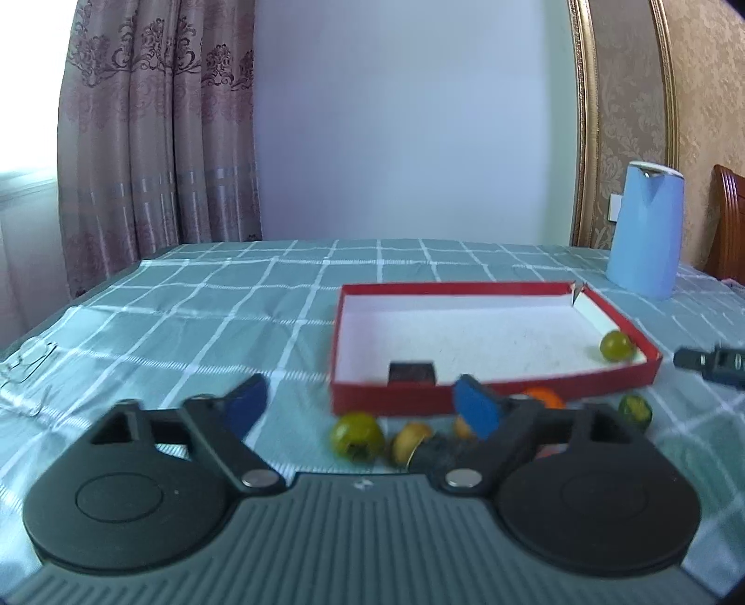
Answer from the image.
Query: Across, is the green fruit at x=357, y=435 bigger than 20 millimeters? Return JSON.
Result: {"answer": true}
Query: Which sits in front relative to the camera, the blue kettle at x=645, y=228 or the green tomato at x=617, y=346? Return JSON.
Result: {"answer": "green tomato"}
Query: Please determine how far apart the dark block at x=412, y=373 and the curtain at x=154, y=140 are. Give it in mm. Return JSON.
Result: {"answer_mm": 937}
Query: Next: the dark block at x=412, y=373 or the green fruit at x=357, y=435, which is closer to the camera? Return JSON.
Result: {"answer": "green fruit"}
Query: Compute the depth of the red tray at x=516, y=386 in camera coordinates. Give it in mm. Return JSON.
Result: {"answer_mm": 222}
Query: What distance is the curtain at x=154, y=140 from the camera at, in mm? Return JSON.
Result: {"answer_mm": 762}
